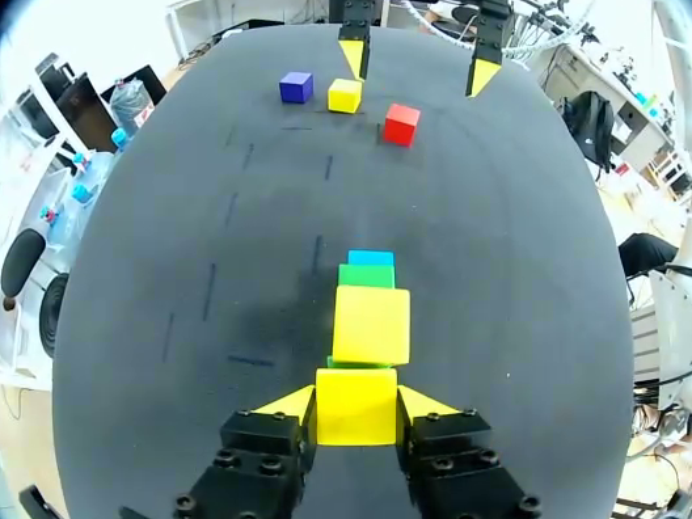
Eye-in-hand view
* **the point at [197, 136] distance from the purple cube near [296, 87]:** 13.0 cm
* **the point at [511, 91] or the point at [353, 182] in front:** the point at [353, 182]
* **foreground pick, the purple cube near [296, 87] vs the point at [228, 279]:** the point at [228, 279]
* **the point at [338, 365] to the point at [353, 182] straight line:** 17.8 cm
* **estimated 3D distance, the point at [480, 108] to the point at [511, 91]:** 14.4 cm
